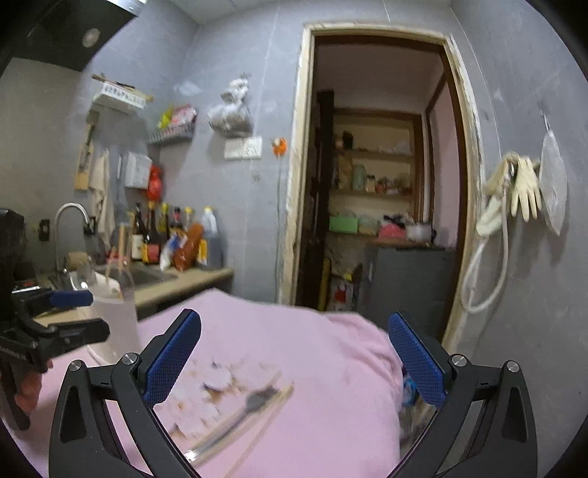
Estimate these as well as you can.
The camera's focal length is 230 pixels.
How much larger is the depth of point x=140, y=127 than that of the point near x=242, y=416? (Unit: inches) Tell me briefly.
By about 24.5in.
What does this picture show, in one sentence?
It shows a kitchen with utensils lying on a covered table, bottles by a sink, and a doorway leading to a room with shelves, seen between a gripper's fingers.
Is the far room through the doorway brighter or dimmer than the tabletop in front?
The room through the doorway is dimmer than the tabletop.
Check whether point x=304, y=325 lies at a greater depth than point x=346, y=410. Return a boolean.
True
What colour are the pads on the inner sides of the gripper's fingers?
Blue
What distance is there between the point near x=242, y=416 and point x=174, y=175? (Unit: inches) Tell me briefly.
approx 43.2in
is point x=165, y=274 more distant from the lens than point x=172, y=164
Return a boolean.
False
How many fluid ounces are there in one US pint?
16 fluid ounces
